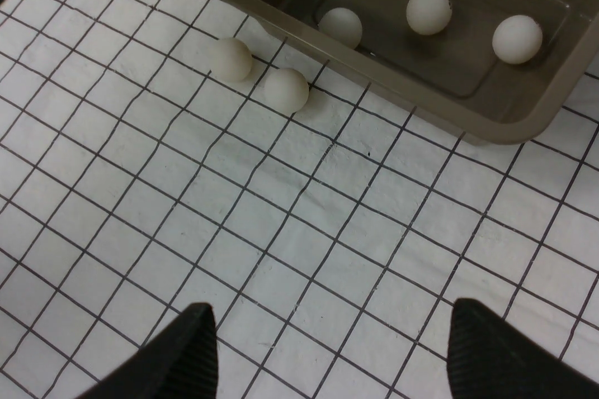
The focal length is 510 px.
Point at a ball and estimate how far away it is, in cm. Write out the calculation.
Location: (518, 37)
Endpoints: (500, 23), (533, 56)
Apparent span = √((533 - 500)² + (56 - 23)²) = 47 px
True span ≈ 4.0 cm
Distance = focal length · true span / apparent span = 510 · 4.0 / 47 = 43.4 cm
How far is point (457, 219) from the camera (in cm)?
42.0
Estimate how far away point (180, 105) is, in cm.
48.1
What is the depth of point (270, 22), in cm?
39.6
